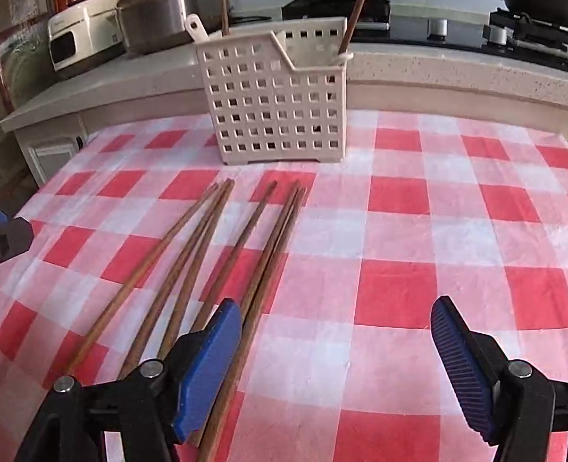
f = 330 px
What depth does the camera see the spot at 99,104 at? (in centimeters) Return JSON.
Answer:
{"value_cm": 53.2}
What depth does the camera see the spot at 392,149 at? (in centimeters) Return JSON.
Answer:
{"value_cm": 35.7}
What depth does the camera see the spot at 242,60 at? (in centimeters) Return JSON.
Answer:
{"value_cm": 28.5}
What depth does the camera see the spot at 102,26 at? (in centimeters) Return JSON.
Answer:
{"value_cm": 74.3}
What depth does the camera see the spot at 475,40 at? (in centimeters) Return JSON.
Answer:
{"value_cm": 42.2}
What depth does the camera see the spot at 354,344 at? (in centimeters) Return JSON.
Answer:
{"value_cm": 19.1}
